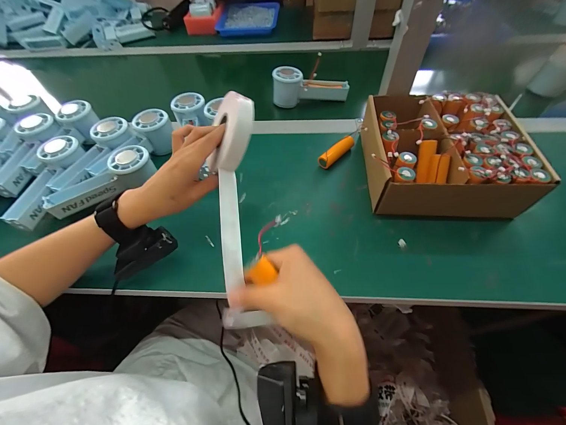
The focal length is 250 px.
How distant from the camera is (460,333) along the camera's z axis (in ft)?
2.34

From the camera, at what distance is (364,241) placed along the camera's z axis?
339 mm

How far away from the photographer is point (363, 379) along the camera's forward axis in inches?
6.82

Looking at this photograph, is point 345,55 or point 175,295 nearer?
point 175,295

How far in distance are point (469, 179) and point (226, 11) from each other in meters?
0.88

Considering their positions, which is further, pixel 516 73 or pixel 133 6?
pixel 133 6

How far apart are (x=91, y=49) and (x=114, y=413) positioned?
91.0 cm

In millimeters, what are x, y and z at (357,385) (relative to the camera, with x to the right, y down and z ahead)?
(51, 118, 173)

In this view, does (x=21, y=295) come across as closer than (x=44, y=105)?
Yes

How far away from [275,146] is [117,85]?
875mm

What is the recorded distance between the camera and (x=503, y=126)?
338mm

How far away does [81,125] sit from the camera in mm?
450

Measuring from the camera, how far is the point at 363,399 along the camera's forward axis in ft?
0.57

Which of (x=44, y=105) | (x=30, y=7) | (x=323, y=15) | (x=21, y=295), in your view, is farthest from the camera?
(x=30, y=7)

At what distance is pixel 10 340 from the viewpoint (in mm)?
245

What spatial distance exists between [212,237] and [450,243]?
1.048 ft

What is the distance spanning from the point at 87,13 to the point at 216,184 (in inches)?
34.29

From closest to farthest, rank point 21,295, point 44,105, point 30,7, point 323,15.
1. point 21,295
2. point 44,105
3. point 323,15
4. point 30,7

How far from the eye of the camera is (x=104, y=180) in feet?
1.22

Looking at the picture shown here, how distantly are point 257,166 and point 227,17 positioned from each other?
68.8 centimetres

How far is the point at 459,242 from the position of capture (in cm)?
33.5

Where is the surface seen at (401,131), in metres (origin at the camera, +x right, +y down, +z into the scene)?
(0.167, -0.114, 0.355)

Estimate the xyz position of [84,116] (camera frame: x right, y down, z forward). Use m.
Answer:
(-0.352, -0.169, 0.448)
